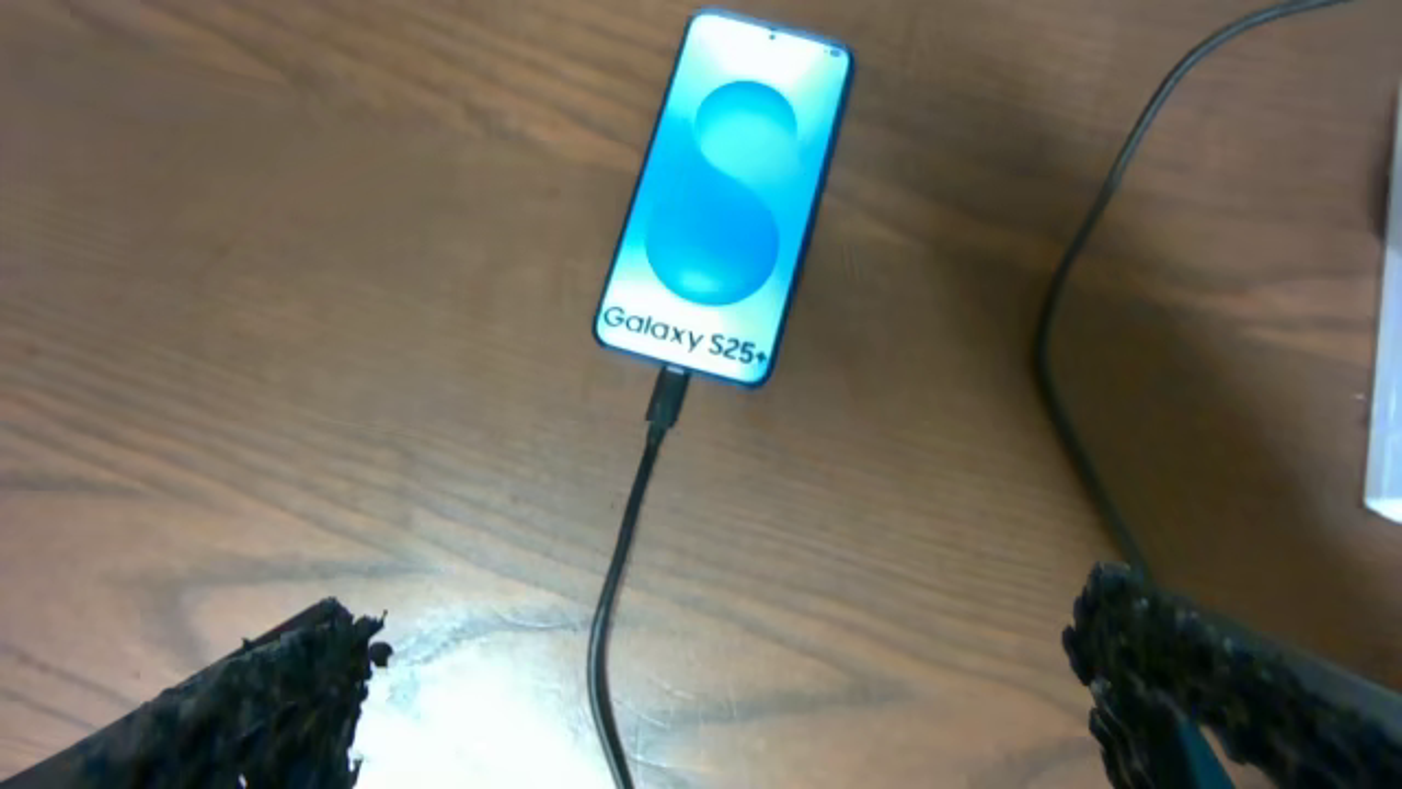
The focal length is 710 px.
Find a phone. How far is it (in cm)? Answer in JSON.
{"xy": [713, 239], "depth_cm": 29.1}
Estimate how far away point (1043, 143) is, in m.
0.313
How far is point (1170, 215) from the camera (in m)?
0.311
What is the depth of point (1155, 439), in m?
0.296
